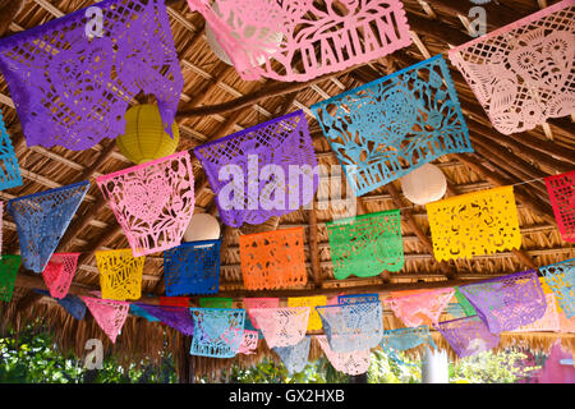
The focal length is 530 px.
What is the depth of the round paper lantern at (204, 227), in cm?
487.1
